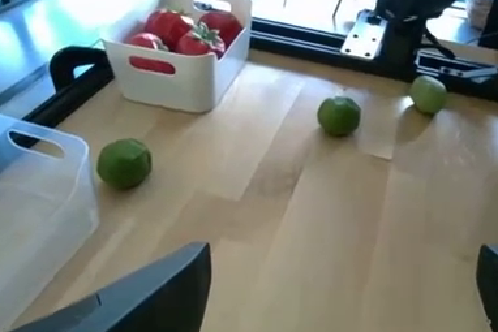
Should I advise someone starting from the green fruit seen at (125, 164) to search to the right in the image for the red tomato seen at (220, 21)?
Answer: yes
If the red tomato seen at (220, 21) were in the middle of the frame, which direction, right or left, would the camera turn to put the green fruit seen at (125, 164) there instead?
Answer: left
